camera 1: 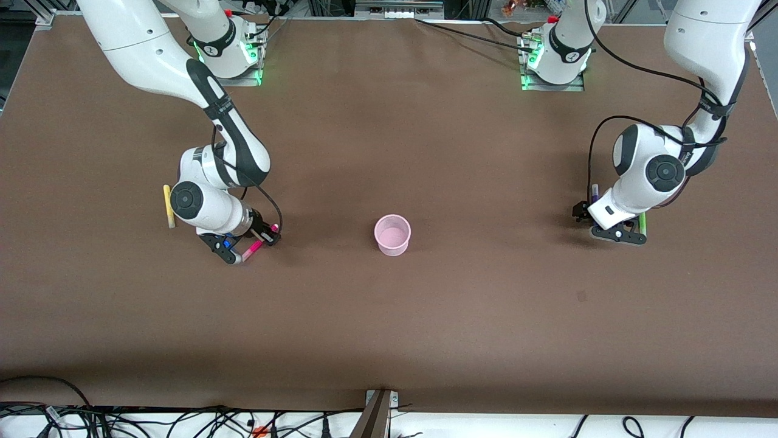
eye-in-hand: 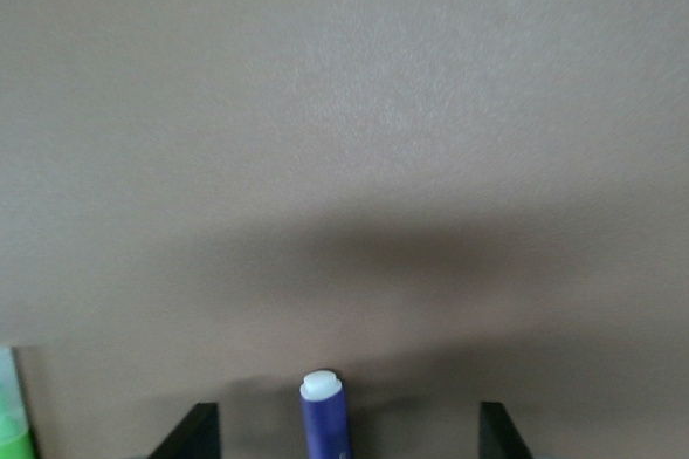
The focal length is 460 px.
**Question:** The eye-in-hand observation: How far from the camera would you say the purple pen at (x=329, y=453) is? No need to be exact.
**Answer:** 6 inches

